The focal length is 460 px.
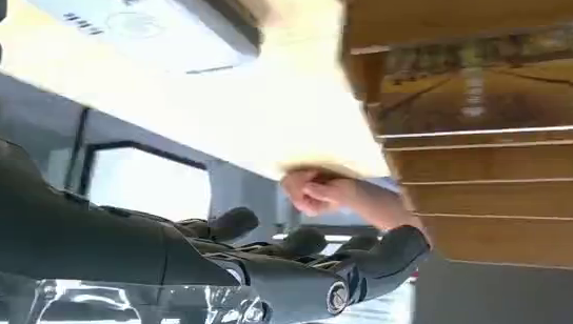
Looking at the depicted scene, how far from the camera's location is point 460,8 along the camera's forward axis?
0.418 ft

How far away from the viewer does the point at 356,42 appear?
0.462 ft

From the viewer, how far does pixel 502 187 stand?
19.3cm

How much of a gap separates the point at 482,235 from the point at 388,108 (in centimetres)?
12.7

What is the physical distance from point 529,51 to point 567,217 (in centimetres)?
9.5

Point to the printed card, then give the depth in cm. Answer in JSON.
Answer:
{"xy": [485, 82], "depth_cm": 11.4}

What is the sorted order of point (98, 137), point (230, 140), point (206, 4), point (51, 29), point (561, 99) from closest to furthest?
point (561, 99) → point (206, 4) → point (51, 29) → point (230, 140) → point (98, 137)

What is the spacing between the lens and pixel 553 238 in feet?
0.661

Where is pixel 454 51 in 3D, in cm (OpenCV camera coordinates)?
(4.8, -3.2, 12.6)

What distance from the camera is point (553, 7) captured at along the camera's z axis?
115mm

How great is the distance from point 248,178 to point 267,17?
1.286m

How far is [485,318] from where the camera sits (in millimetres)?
326

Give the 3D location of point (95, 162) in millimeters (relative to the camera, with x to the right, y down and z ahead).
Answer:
(-1320, -2, 3222)

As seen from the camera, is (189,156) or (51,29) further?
(189,156)

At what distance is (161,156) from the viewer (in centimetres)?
335.5

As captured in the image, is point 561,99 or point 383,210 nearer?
point 561,99

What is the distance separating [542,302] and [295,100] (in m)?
0.246

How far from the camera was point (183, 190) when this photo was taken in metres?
3.491
